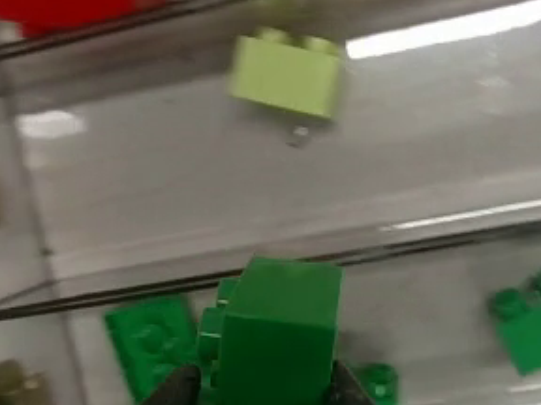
### With depth measured from the camera, does `depth(the dark green brick at (278,319)) < depth(the single yellow-green brick at (286,72))` hold?
Yes.

### To shove the containers at (511,109) toward the middle of the image, which side of it do you press on, left or right?
Right.

### Switching sharp focus from the dark green brick at (278,319) to the single yellow-green brick at (286,72), should the focus distance move nearer or farther?
Farther.

